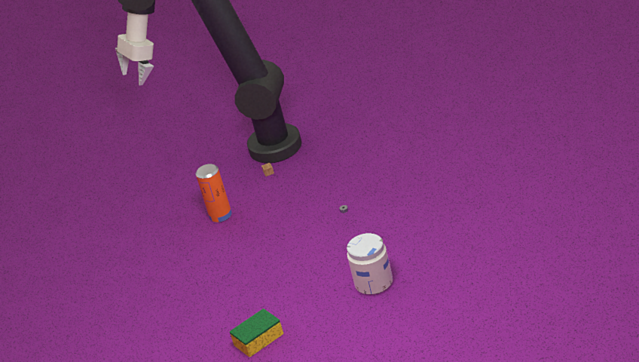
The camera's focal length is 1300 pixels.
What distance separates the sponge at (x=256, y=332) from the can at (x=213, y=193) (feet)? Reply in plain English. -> Straight-line distance, the sponge at (x=256, y=332) to the can at (x=213, y=193): 1.5ft.
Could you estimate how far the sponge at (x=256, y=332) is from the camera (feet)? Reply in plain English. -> The sponge at (x=256, y=332) is at a depth of 8.5ft.
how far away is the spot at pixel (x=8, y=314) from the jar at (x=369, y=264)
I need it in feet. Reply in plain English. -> The jar at (x=369, y=264) and the spot at pixel (x=8, y=314) sit about 2.8ft from each other.
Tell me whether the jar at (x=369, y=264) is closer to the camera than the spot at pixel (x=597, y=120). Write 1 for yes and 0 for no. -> 1
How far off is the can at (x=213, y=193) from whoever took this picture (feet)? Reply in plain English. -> The can at (x=213, y=193) has a depth from the camera of 9.7ft.
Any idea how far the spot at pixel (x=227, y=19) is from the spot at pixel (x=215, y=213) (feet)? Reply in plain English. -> The vector from the spot at pixel (x=227, y=19) to the spot at pixel (x=215, y=213) has a length of 1.5ft.
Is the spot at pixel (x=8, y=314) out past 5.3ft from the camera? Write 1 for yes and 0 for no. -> 1
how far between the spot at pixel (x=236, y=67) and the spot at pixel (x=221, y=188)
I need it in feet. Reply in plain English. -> distance from the spot at pixel (x=236, y=67) to the spot at pixel (x=221, y=188) is roughly 1.0ft
